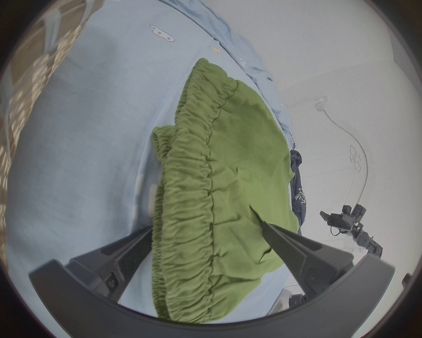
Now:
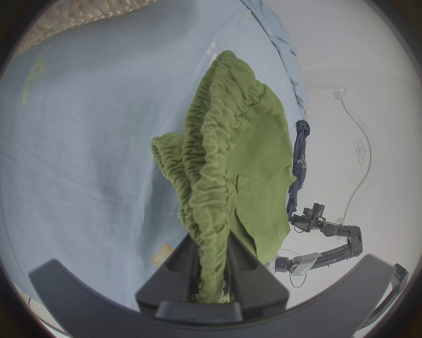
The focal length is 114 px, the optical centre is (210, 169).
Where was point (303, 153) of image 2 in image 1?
[299, 186]
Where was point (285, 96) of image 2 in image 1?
hidden
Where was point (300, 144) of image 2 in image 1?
[294, 176]
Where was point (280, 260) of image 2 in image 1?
[294, 299]
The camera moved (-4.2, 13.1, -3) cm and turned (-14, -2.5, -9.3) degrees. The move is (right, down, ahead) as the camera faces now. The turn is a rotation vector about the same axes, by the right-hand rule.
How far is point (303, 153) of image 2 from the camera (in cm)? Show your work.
Same point in image 1: (299, 186)
Lens distortion: too large to triangulate
Estimated depth ≈ 53.7 cm
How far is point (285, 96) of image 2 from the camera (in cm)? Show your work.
Same point in image 1: hidden, so can't triangulate
Estimated depth ≈ 36.3 cm
